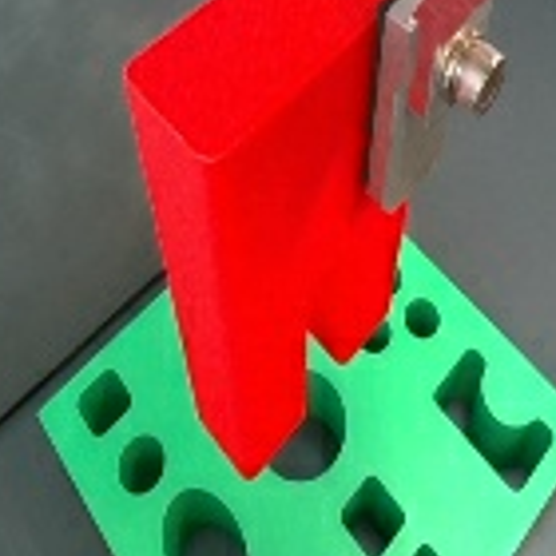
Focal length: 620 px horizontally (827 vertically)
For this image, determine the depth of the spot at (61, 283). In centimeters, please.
Around 43.2 centimeters

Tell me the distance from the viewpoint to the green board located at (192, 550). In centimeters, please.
Around 38.0 centimeters

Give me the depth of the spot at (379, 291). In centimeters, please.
Around 19.5 centimeters

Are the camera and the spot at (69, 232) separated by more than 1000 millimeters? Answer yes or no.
No

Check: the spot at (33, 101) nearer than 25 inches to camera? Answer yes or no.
Yes

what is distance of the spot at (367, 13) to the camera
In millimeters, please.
Around 124 millimeters

